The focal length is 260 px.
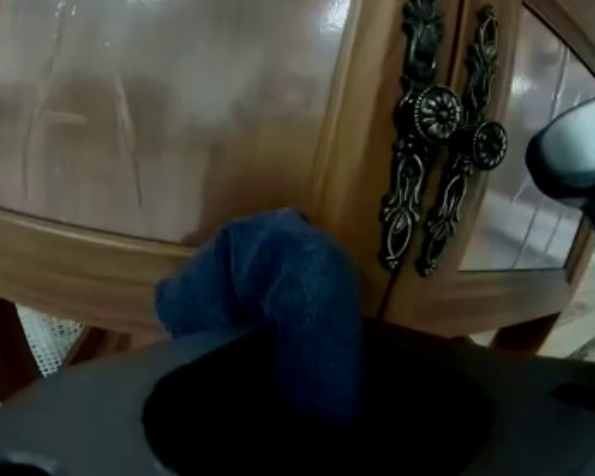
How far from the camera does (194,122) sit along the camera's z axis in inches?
3.94

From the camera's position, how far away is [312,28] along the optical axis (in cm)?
8.4

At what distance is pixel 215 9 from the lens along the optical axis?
3.01 inches

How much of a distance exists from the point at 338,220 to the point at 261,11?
0.310 ft

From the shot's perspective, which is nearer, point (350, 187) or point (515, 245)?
point (350, 187)

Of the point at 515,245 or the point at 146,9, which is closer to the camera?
the point at 146,9

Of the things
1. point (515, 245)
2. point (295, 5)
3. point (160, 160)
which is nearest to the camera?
point (295, 5)

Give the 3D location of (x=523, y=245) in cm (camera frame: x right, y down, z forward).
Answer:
(17.8, 1.3, 16.7)

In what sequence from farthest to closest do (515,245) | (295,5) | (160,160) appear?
(515,245) → (160,160) → (295,5)

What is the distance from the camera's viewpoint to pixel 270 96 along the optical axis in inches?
3.70

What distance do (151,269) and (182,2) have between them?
0.128 m

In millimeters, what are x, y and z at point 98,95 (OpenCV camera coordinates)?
(-93, -61, 91)

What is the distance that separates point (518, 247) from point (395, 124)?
15.9 centimetres

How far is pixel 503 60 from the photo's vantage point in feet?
0.307

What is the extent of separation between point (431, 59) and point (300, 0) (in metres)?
0.061

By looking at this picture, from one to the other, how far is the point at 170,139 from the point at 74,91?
5.9cm

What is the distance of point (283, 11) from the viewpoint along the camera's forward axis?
7.9cm

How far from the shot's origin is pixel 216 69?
0.090 meters

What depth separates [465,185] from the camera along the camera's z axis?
116 millimetres

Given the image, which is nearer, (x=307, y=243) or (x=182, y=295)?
(x=307, y=243)

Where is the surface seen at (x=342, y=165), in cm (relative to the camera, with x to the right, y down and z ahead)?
(1.9, -3.1, 10.5)

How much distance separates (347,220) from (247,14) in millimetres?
97

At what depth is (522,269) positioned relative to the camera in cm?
17.8
